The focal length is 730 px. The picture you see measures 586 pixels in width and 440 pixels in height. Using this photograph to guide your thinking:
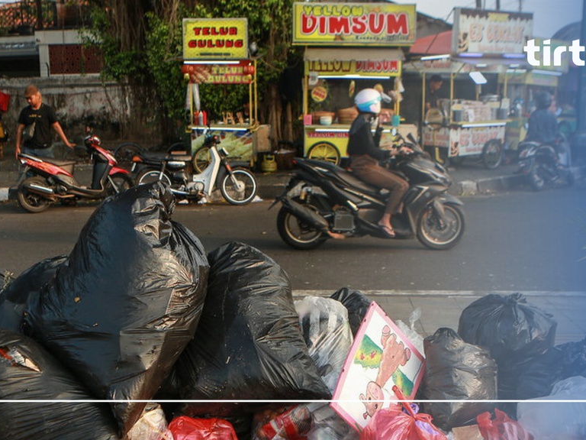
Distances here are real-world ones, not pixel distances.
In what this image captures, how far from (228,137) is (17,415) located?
9258mm

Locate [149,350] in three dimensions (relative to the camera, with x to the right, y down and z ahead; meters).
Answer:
(-0.46, 0.42, 2.32)

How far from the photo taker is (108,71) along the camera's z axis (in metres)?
13.1

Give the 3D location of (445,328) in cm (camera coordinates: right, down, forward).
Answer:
(59, 42, 282)

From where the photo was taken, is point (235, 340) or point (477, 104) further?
point (477, 104)

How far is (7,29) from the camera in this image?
1483 cm

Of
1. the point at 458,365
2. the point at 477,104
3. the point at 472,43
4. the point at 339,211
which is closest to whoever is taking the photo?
the point at 458,365

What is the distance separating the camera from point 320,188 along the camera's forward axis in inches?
257

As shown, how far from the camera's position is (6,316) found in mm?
2657

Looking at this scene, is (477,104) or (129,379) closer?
(129,379)

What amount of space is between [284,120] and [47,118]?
5411 mm

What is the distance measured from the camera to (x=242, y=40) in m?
11.0

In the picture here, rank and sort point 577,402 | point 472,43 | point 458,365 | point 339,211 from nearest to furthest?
1. point 577,402
2. point 458,365
3. point 339,211
4. point 472,43

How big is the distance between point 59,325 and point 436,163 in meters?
4.59

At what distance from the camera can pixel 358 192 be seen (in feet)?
21.1

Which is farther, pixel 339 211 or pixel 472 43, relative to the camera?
pixel 472 43

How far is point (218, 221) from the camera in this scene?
812 cm

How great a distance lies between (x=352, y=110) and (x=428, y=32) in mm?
5813

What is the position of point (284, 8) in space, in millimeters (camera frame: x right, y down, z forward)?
(-149, -3566, 12211)

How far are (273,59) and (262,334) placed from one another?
10.3m

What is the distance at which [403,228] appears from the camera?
21.2 feet

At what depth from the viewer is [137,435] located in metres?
2.42

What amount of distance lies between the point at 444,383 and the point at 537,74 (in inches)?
44.2
